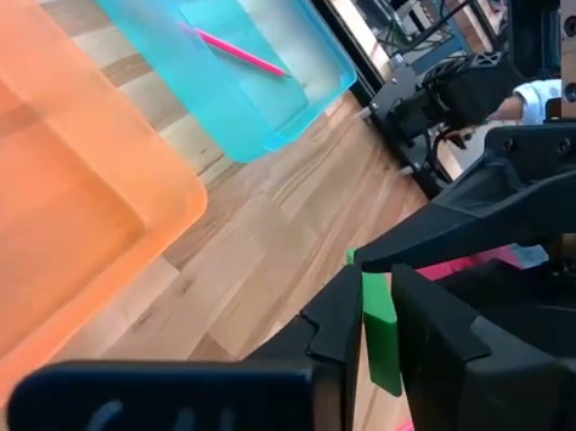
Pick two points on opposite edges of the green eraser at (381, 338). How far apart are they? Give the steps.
Real size ≈ 2.9 cm
Endpoints: (377, 273), (385, 390)
Size in pixels = √((385 - 377)² + (390 - 273)²) = 117 px
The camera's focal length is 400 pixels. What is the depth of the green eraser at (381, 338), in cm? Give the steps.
Depth = focal length × real size / size in pixels = 400 × 2.9 / 117 = 9.9 cm
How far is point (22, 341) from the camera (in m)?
0.21
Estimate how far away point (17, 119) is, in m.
0.25
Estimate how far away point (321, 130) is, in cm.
48.3
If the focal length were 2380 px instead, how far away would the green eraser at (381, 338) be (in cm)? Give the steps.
Depth = focal length × real size / size in pixels = 2380 × 2.9 / 117 = 59.0 cm
